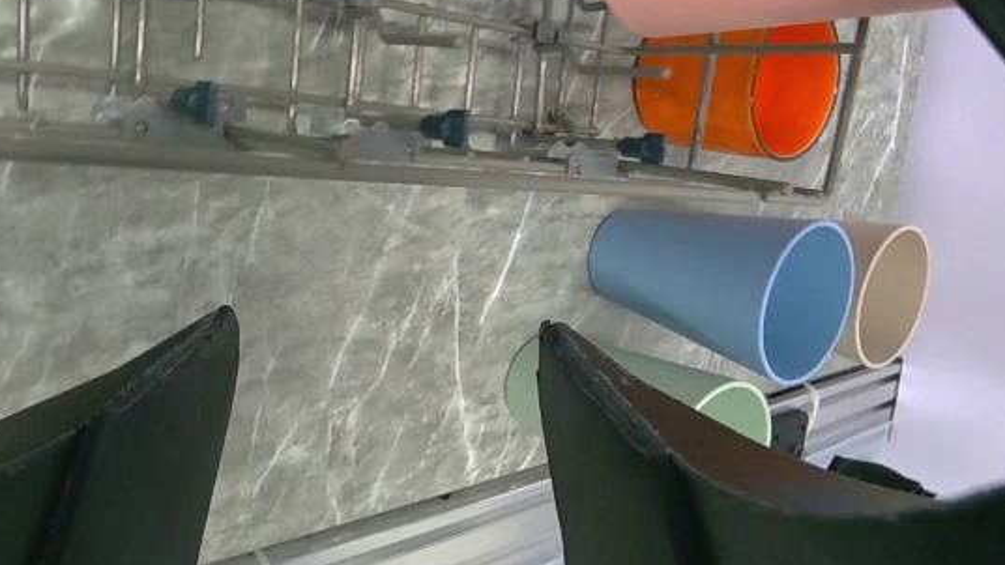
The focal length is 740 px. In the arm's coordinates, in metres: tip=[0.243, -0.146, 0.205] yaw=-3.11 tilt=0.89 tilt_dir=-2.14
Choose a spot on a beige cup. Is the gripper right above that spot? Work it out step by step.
Beige cup: pixel (891, 289)
Where the gripper would land: (140, 217)
Gap right in the picture: about 0.431 m
Gap up in the picture: about -0.064 m
Picture right, in the arm's axes = (cos(yaw), sin(yaw)) = (cos(-3.11), sin(-3.11)) = (-1.000, -0.032)
Picture up, in the arm's axes = (-sin(yaw), cos(yaw)) = (0.032, -1.000)
Move = gap right * picture right + gap up * picture up = 0.431 * (-1.000, -0.032) + (-0.064) * (0.032, -1.000) = (-0.433, 0.050) m
Goal = tip + move = (0.243, -0.146) + (-0.433, 0.050) = (-0.190, -0.096) m
Length of the move = sqrt((-0.433)^2 + 0.050^2) = 0.436 m
Lined up (within 0.02 m)? 0.436 >= 0.02, so no
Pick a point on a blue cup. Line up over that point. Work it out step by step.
Blue cup: pixel (753, 287)
Where the gripper would land: (140, 217)
Gap right in the picture: about 0.256 m
Gap up in the picture: about -0.038 m
Picture right, in the arm's axes = (cos(yaw), sin(yaw)) = (cos(-3.11), sin(-3.11)) = (-1.000, -0.032)
Picture up, in the arm's axes = (-sin(yaw), cos(yaw)) = (0.032, -1.000)
Move = gap right * picture right + gap up * picture up = 0.256 * (-1.000, -0.032) + (-0.038) * (0.032, -1.000) = (-0.257, 0.030) m
Goal = tip + move = (0.243, -0.146) + (-0.257, 0.030) = (-0.014, -0.116) m
Length of the move = sqrt((-0.257)^2 + 0.030^2) = 0.259 m
Lined up already (within 0.02 m)? 0.259 >= 0.02, so no
